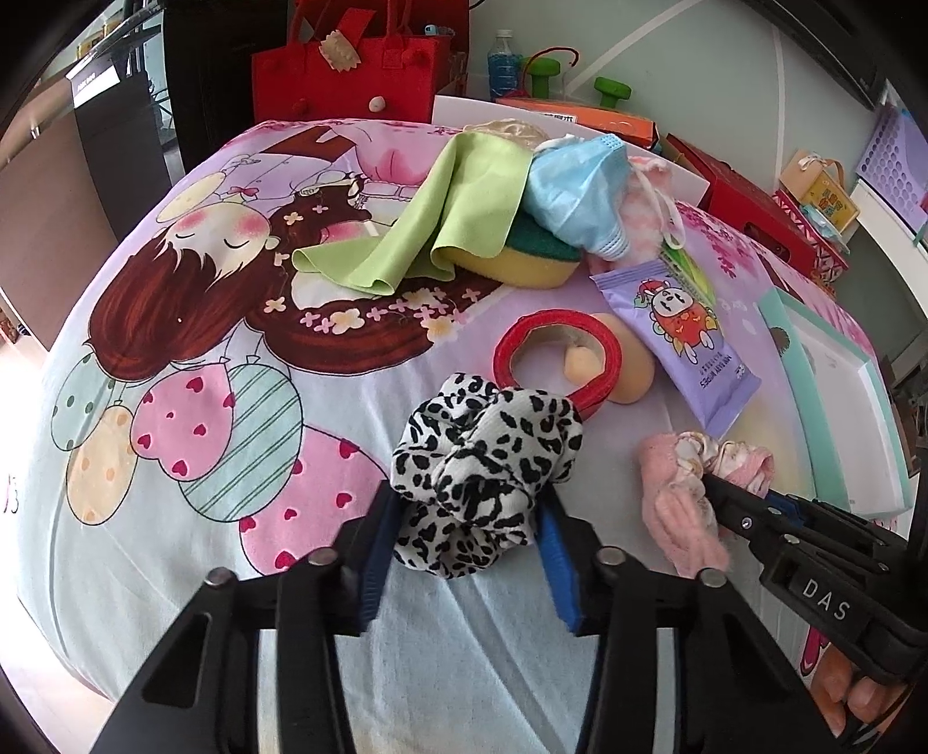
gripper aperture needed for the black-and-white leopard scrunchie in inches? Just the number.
1.8
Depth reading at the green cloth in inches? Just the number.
6.4
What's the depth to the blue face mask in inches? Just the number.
6.2
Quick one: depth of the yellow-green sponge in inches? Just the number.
6.8
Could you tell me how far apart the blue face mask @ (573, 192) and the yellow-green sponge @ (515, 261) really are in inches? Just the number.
2.0
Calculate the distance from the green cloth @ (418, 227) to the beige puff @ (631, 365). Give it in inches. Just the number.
5.0
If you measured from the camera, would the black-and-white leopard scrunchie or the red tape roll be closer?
black-and-white leopard scrunchie
